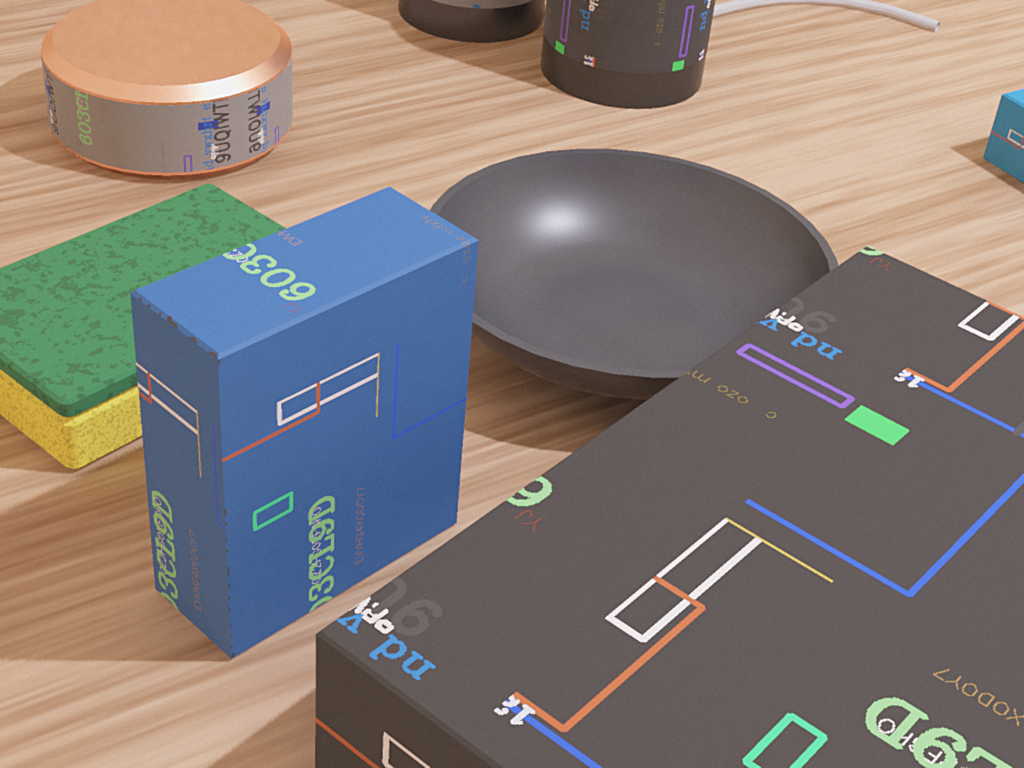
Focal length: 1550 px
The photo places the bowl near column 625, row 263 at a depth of 0.497 m.
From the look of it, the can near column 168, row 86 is 0.503 m from the camera.
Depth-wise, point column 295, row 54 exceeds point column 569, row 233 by 0.108 m.
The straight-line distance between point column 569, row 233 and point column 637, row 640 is 0.228 m.
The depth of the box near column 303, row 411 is 0.330 m.
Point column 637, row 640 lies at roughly 0.294 m from the camera.
